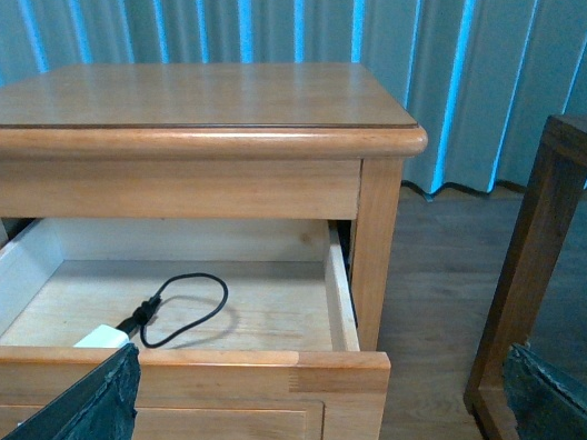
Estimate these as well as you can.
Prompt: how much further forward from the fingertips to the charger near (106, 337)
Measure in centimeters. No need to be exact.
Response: 24cm

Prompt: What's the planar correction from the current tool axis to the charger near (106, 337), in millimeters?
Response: 169mm left, 204mm down

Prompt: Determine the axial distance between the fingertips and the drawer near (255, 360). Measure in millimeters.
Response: 126mm

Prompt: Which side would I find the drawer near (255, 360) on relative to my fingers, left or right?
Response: left

